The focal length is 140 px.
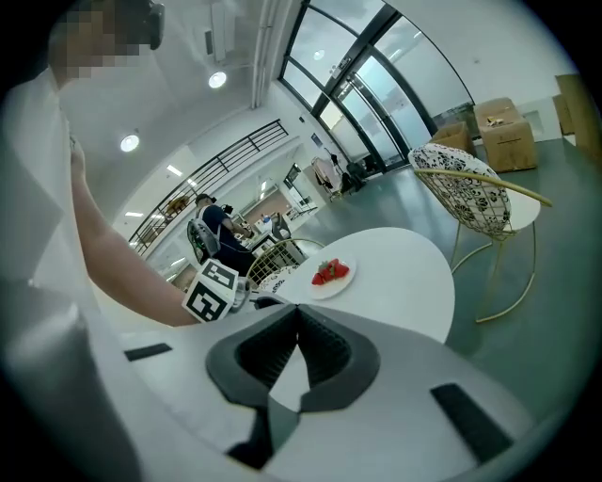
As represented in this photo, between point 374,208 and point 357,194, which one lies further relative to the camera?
point 357,194

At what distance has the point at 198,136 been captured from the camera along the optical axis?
3.521 meters

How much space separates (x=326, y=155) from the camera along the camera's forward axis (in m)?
3.954

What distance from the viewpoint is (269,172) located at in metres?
4.768

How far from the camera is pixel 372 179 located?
11.787 ft

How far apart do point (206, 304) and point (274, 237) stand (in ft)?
5.976

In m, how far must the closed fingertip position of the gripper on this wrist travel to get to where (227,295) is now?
0.118

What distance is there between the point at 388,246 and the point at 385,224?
181.7cm

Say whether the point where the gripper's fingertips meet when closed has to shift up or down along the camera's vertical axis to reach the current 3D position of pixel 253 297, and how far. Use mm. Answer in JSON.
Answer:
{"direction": "down", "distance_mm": 54}

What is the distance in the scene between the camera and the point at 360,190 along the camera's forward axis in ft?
11.704

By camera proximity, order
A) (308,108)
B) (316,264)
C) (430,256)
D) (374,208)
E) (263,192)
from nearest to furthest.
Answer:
(430,256) → (316,264) → (374,208) → (308,108) → (263,192)

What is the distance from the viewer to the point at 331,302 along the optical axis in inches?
11.40

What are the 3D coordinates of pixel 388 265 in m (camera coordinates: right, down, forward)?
(0.181, 0.055, 0.265)

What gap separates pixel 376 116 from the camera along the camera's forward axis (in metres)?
2.304

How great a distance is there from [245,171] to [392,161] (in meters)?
4.252

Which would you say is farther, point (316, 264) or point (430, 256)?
point (316, 264)

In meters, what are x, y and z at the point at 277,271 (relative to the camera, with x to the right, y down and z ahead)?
(-0.134, 0.195, 0.839)

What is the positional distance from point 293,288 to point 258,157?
488.0cm

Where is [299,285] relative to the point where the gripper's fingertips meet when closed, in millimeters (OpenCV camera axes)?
(5, 95, 334)

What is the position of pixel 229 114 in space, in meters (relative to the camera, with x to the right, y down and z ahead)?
(-2.449, -4.300, 3.650)

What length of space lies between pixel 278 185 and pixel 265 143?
1.615 metres

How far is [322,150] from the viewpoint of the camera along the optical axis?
3.947m

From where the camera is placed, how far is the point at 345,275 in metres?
0.325

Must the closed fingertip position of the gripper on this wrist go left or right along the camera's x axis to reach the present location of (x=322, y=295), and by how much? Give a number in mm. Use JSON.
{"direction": "right", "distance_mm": 59}

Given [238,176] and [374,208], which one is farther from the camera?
[238,176]

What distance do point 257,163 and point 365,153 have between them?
3332 mm

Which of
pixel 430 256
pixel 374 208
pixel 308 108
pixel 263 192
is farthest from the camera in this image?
pixel 263 192
